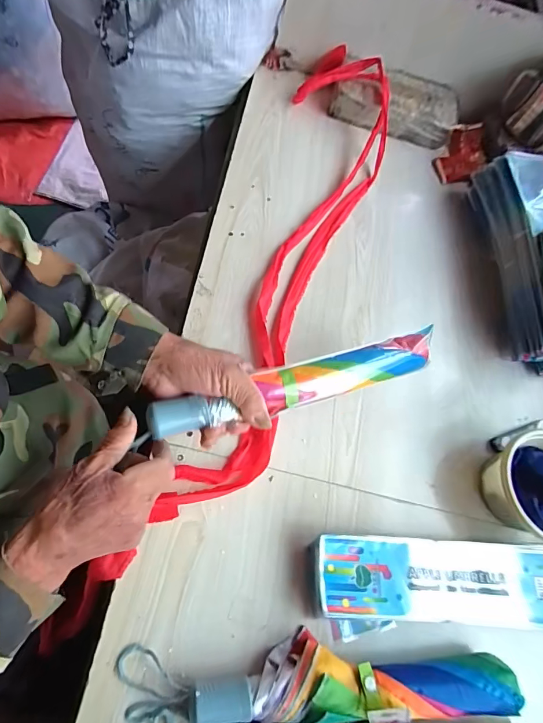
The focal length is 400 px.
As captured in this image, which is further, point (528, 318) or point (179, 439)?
point (528, 318)

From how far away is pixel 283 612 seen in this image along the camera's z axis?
43.1 centimetres

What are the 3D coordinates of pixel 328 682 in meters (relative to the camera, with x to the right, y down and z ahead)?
(0.050, 0.311, 0.372)

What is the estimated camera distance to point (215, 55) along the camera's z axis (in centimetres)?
69.2

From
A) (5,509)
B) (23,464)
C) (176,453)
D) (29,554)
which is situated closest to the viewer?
(29,554)

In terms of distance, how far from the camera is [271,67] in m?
0.776

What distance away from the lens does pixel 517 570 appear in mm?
496

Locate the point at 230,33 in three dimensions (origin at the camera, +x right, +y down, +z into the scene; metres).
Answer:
(-0.077, -0.531, 0.678)

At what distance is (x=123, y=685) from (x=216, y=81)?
89.7cm

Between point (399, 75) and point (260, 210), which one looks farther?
point (399, 75)

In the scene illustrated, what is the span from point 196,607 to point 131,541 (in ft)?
0.467

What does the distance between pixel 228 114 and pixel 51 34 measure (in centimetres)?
91.4

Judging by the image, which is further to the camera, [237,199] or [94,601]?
[237,199]

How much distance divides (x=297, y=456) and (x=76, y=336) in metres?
0.304

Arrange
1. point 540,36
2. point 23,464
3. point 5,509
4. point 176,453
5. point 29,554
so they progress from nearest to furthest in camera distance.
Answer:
1. point 29,554
2. point 5,509
3. point 23,464
4. point 176,453
5. point 540,36

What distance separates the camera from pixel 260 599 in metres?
0.428

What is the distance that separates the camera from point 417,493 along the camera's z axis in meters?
0.535

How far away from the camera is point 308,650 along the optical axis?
40.6 cm

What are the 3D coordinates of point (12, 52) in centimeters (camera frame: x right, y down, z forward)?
(-84.6, -98.9, 122.5)

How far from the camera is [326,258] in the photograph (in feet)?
2.086

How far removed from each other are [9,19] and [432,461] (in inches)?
64.46

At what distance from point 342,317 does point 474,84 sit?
1.752ft

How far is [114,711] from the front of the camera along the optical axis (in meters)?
0.349
